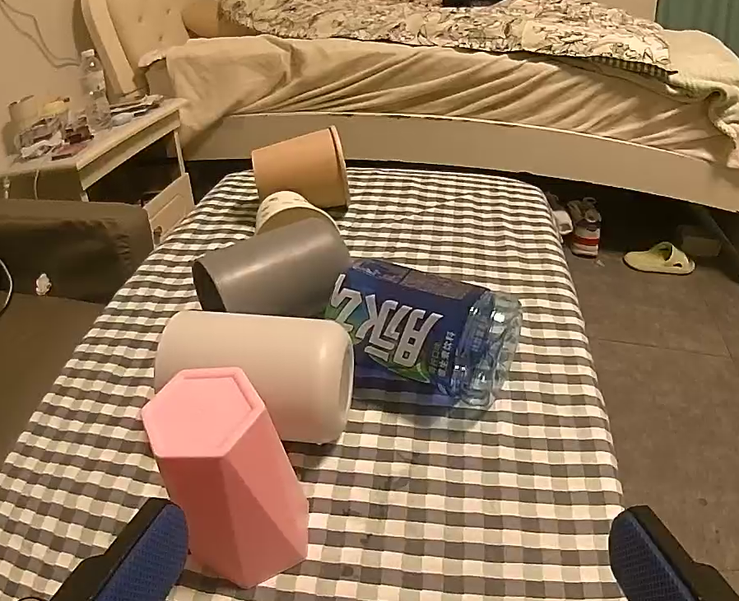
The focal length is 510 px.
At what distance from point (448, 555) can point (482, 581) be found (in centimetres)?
2.2

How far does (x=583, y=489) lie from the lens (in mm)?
253

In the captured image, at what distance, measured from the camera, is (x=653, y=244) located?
1.479 meters

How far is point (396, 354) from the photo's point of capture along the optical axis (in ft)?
0.967

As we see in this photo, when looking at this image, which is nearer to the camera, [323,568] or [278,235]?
[323,568]

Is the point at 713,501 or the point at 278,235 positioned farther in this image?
the point at 713,501

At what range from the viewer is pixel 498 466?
0.270 meters

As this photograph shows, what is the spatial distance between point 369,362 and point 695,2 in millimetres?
3001

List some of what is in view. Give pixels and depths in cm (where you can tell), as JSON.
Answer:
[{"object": "blue-labelled water bottle", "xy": [425, 337]}, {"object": "tan cup", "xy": [302, 169], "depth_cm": 48.1}, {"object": "checked table", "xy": [467, 546], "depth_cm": 23.0}, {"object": "pink hexagonal cup", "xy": [227, 473], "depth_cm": 17.6}, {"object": "small printed cup", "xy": [285, 208], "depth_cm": 38.3}, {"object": "grey cup", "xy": [269, 275], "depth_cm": 33.6}]

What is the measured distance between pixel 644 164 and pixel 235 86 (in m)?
1.162

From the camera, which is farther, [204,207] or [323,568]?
[204,207]

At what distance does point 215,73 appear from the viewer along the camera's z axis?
1.343 m

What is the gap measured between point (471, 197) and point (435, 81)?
2.727ft

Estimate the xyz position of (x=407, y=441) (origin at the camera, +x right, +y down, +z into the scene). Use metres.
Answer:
(0.022, 0.082, 0.289)

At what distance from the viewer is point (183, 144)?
141.1 cm

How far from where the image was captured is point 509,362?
32.0cm

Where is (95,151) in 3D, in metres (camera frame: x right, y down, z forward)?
(-0.607, -0.343, 0.980)

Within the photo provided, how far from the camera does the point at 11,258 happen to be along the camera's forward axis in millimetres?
803
